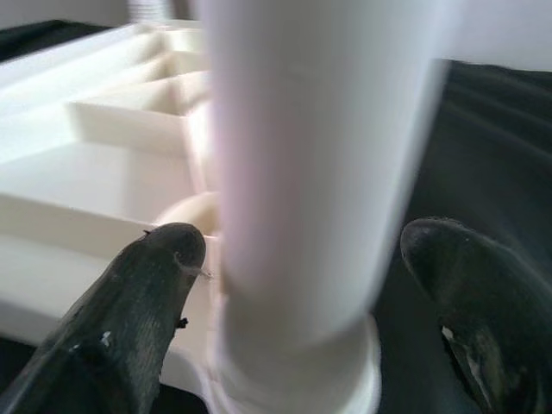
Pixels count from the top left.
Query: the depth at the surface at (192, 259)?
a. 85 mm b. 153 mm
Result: a
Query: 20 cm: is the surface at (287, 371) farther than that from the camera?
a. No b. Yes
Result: a
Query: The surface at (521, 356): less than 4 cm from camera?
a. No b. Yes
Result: a
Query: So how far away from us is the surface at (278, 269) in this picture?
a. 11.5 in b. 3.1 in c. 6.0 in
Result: b
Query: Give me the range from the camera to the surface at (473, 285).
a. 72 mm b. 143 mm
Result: a
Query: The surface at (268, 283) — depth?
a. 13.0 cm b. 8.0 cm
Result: b
